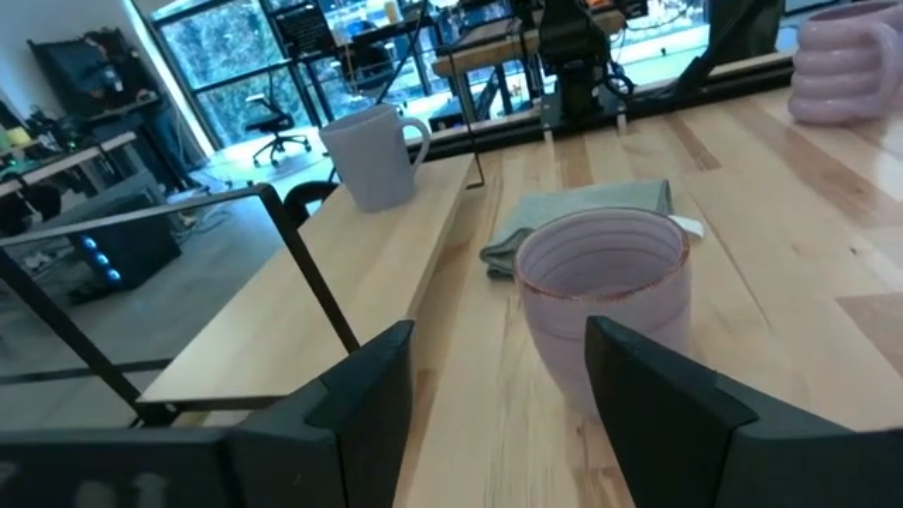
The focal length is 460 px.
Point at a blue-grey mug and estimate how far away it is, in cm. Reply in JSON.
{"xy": [374, 157], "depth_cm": 48.3}
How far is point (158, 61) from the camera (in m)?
4.240
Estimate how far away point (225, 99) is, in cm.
462.4
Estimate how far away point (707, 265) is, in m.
0.356
